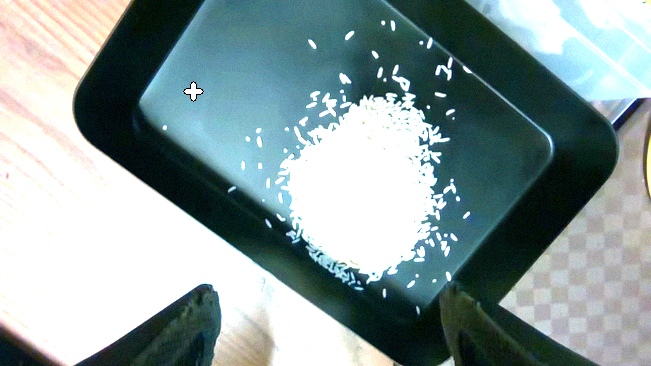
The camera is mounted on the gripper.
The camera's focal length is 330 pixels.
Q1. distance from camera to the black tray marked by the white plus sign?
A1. 22.0 centimetres

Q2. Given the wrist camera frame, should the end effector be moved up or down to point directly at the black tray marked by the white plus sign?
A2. up

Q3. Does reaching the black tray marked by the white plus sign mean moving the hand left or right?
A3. left

